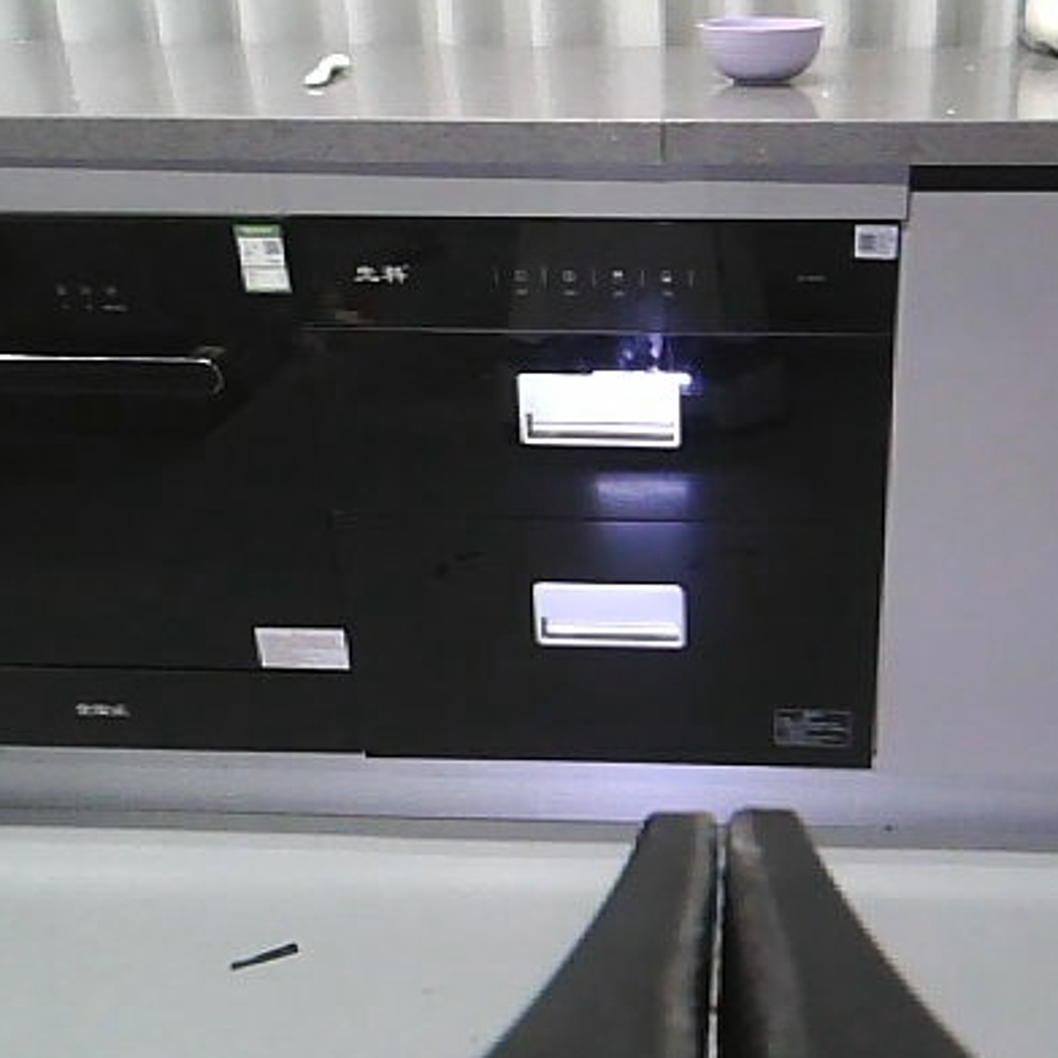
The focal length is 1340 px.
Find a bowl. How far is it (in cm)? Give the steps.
Location: (759, 50)
Opposite edges: (707, 50), (818, 50)
Size in pixels = 818 − 707 = 111 px
Physical size ≈ 11.3 cm
Depth = focal length × physical size / size in pixels = 1340 × 11.3 / 111 = 136.4 cm
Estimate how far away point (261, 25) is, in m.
1.783
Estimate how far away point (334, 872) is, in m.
1.534
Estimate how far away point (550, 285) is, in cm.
127.7
